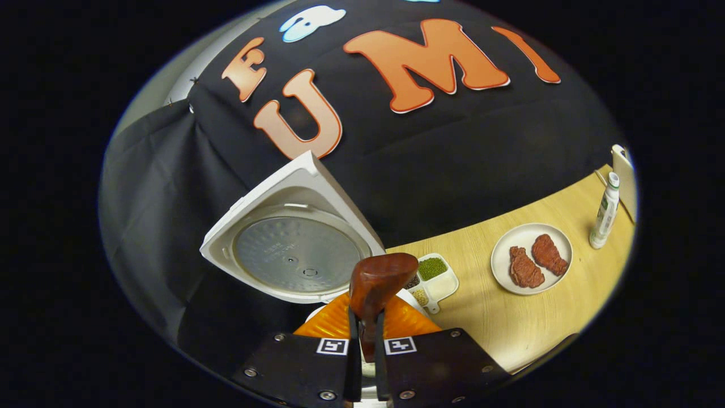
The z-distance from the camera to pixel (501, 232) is thirty-seven centimetres.
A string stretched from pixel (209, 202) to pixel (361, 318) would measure ninety-one centimetres.
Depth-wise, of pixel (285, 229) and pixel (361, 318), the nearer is pixel (361, 318).
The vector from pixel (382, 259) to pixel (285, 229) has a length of twelve centimetres.
